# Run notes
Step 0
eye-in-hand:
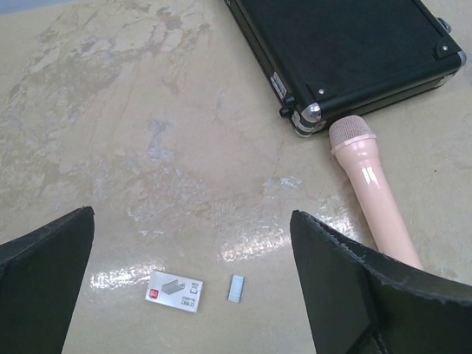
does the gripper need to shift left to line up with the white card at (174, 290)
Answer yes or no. yes
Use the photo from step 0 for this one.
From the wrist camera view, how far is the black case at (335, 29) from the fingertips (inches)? 13.6
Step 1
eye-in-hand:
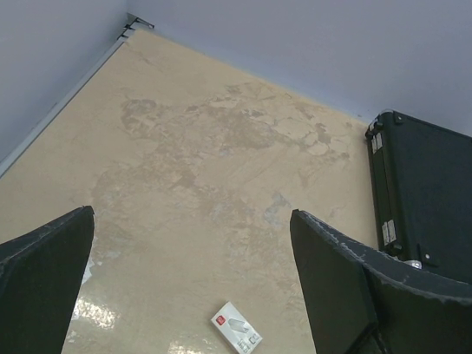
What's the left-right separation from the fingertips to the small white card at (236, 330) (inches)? 1.5 right
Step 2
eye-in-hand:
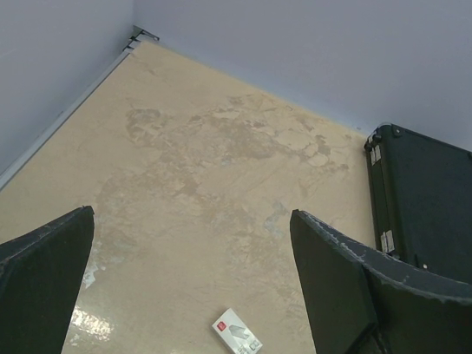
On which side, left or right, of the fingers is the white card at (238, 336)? right
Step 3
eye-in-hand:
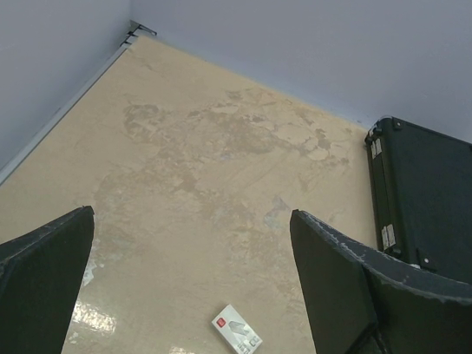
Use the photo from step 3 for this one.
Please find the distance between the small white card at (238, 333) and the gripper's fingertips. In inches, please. 11.0
